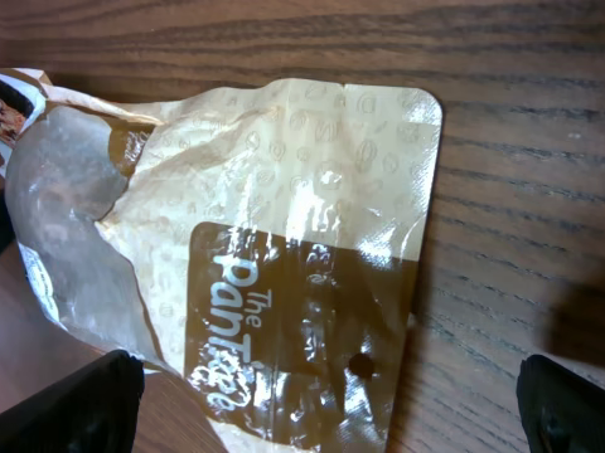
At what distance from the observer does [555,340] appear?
0.315 ft

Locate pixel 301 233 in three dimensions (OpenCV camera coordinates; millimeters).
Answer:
(0, 2, 118)

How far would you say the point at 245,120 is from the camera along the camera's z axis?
0.129 m

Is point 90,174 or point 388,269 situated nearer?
point 388,269

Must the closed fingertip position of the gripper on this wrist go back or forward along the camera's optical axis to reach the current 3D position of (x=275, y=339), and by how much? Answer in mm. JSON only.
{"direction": "forward", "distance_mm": 32}

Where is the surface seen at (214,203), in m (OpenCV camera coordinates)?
(-0.026, -0.007, 0.127)

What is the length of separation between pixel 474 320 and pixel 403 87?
6.5cm

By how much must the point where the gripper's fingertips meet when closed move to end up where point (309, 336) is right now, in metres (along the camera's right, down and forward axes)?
(-0.006, -0.002, 0.028)

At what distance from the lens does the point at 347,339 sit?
0.396 feet

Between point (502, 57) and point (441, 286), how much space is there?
6.0 cm

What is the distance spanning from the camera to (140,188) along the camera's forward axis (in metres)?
0.141

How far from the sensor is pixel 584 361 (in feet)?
0.305

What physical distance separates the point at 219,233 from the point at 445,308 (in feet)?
0.229

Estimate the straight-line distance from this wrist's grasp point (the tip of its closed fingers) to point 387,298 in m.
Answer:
0.031

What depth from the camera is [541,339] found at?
0.322 ft

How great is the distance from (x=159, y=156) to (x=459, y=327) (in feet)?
0.357

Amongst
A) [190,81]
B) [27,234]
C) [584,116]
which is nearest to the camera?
[584,116]

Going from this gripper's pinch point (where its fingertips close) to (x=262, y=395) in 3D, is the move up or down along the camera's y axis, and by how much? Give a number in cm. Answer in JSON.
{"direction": "down", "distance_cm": 2.0}

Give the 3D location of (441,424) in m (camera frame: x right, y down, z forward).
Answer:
(0.043, 0.062, 0.123)

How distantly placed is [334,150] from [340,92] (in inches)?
0.65

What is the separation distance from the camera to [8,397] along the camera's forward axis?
445 mm

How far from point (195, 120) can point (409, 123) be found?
72 mm

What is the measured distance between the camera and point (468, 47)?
3.61 inches

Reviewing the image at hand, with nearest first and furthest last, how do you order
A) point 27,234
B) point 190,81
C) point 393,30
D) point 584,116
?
point 584,116
point 393,30
point 190,81
point 27,234

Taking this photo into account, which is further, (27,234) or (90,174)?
(27,234)

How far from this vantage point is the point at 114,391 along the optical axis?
8.8cm

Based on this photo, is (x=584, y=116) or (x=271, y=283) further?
(x=271, y=283)
